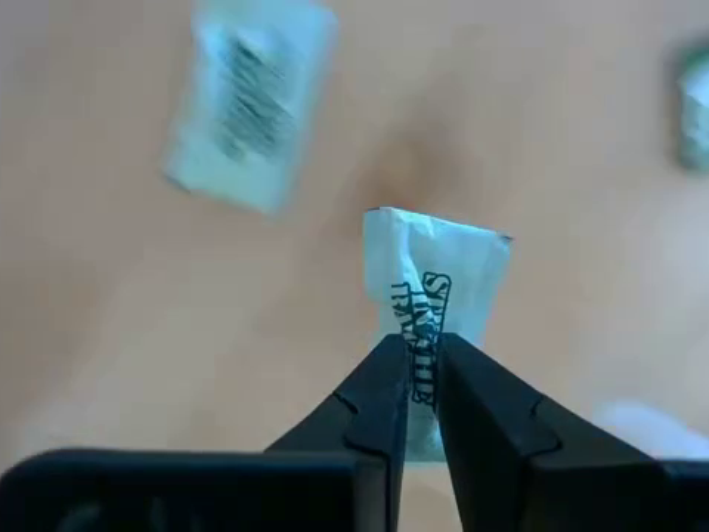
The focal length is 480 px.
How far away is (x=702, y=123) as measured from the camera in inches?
6.14

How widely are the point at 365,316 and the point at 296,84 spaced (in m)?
0.081

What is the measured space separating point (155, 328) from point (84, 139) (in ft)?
0.213

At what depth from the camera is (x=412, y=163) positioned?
154 mm

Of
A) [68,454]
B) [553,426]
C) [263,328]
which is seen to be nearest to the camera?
[68,454]

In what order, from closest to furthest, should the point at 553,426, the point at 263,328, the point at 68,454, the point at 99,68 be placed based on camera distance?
the point at 68,454, the point at 553,426, the point at 99,68, the point at 263,328

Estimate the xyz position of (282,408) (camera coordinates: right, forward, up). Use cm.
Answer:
(-2.7, 18.3, -5.5)

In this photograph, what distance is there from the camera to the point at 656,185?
165mm

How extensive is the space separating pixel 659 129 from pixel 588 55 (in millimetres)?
37

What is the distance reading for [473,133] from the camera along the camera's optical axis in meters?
0.153

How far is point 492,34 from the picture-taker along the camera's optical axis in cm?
14.3

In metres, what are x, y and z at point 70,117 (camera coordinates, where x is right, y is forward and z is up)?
(-0.083, 0.140, 0.043)

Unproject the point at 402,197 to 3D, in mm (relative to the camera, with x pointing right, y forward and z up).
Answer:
(16, 158, 23)

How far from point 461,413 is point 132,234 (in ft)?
0.396

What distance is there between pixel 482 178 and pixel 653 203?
0.065 meters

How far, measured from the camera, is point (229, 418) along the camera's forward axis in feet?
0.597

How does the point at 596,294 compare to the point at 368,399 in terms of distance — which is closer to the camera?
the point at 368,399

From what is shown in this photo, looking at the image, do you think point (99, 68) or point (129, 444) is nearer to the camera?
point (99, 68)

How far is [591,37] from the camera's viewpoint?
14.6 cm

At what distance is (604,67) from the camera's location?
0.149 m

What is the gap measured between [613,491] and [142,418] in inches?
6.92

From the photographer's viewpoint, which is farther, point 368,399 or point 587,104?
point 587,104

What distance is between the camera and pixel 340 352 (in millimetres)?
176
